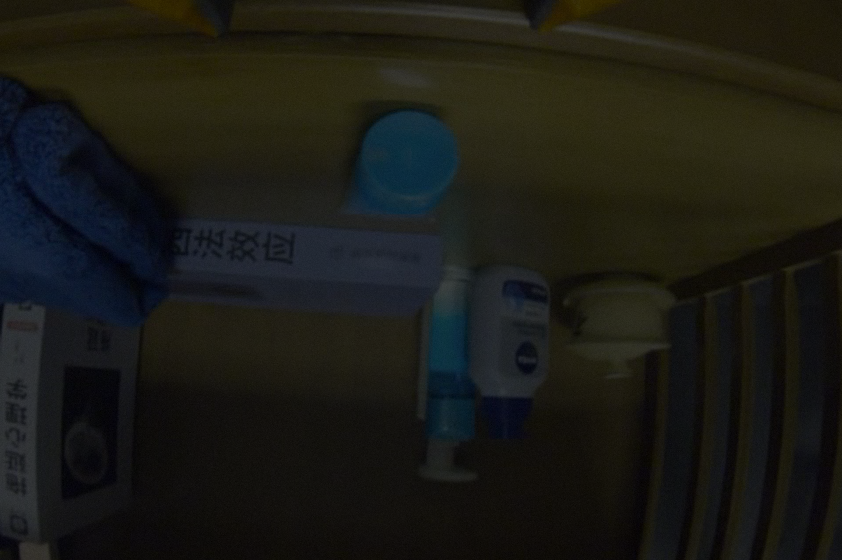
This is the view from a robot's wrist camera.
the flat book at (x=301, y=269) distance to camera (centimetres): 32.5
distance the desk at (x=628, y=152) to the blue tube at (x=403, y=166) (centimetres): 9.3
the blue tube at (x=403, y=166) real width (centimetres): 3.2
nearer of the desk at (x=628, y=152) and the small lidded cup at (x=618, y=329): desk
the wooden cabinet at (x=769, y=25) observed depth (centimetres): 14.4
